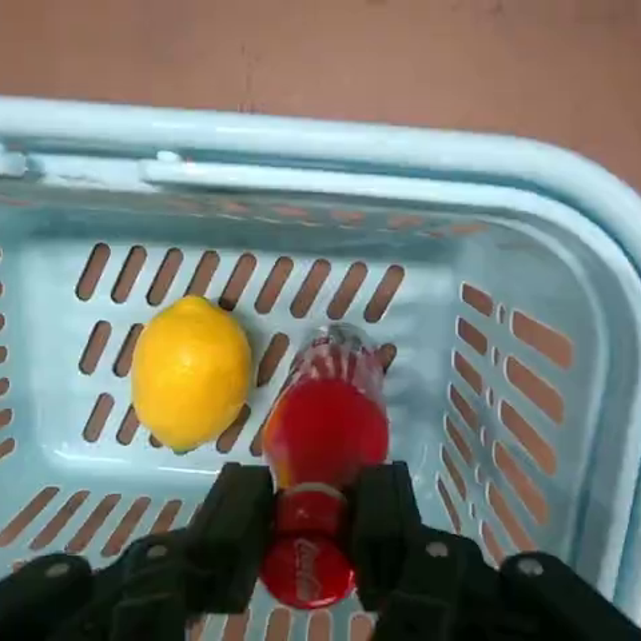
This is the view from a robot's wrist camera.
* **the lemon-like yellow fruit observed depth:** 10 inches
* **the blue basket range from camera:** 7 inches
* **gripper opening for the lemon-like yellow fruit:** 3 inches
